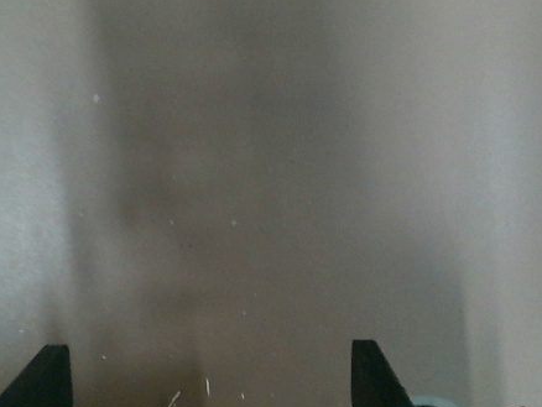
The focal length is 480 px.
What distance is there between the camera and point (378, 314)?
0.327 meters

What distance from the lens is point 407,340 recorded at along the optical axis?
1.105 feet

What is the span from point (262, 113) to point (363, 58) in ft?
0.247

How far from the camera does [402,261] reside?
0.329 metres

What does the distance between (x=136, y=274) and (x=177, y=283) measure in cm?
2.4

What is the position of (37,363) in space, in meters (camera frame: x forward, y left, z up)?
(0.135, 0.067, -0.046)

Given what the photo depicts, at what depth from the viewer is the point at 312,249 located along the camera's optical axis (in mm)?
306

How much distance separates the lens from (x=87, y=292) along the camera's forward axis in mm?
264

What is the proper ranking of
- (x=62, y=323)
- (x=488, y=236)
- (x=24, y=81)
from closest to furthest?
(x=24, y=81)
(x=62, y=323)
(x=488, y=236)

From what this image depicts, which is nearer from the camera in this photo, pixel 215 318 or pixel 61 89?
pixel 61 89

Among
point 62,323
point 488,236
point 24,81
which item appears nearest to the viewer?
point 24,81

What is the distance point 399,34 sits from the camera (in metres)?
0.309

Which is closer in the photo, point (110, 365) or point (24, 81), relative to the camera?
point (24, 81)

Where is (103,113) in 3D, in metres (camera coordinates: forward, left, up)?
(0.256, 0.092, 0.050)

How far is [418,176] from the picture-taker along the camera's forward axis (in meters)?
0.325

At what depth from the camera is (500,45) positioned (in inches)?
13.20

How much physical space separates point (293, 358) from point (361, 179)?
4.78 inches

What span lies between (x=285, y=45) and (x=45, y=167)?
0.155 m

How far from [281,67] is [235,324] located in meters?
0.158

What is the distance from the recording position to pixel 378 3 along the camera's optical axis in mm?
302

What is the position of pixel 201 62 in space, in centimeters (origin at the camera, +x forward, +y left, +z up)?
(27.0, 4.0, 8.1)

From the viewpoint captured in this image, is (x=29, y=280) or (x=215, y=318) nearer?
(x=29, y=280)

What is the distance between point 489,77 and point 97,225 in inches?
10.88
